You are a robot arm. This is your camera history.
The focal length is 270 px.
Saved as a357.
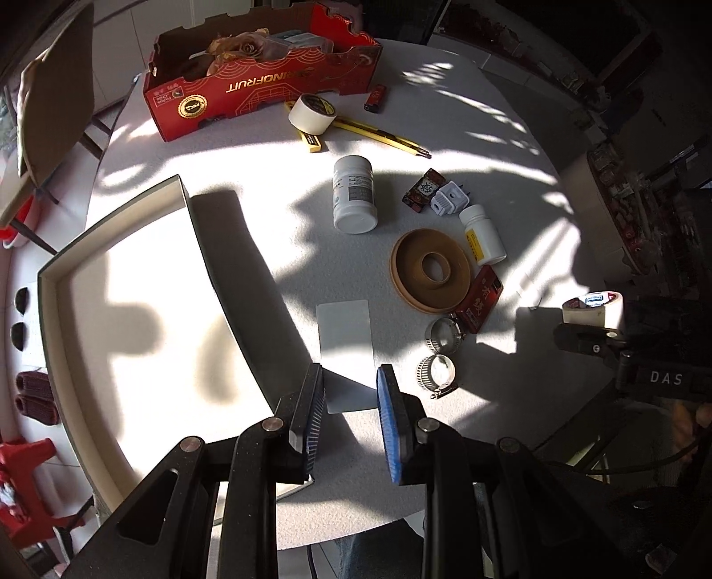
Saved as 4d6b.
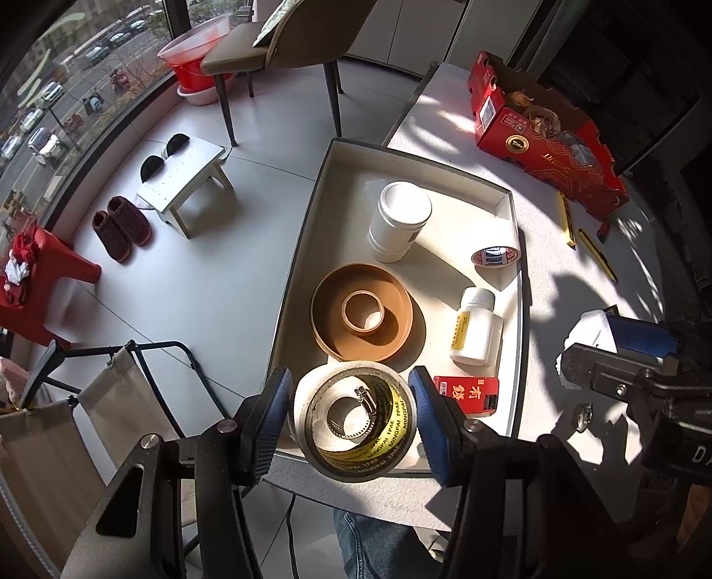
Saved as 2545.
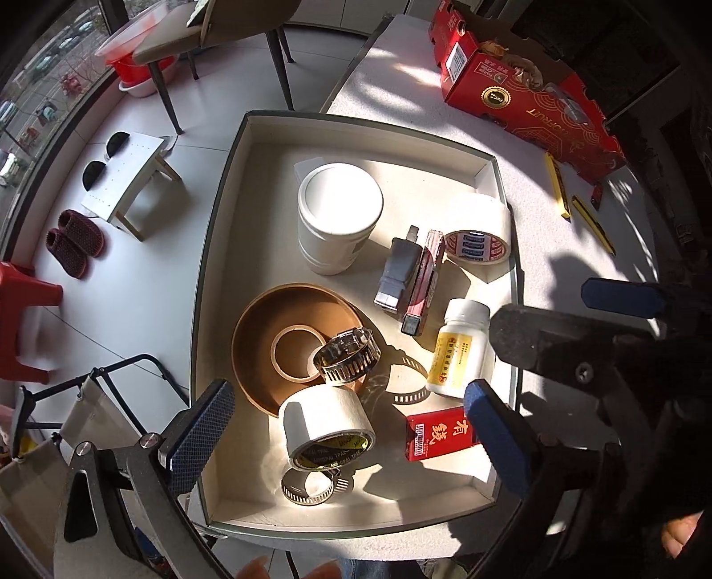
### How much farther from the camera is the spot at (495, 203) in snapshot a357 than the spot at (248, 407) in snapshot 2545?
147 millimeters.

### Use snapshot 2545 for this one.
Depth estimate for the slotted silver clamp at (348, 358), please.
128 millimeters.

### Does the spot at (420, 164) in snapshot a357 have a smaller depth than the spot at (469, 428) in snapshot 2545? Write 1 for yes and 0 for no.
0

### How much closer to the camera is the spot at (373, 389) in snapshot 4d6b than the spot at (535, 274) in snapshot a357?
187 millimeters.

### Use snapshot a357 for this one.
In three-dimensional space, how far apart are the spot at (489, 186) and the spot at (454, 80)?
294 millimeters.

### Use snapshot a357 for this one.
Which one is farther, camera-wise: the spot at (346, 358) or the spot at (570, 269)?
The spot at (570, 269).

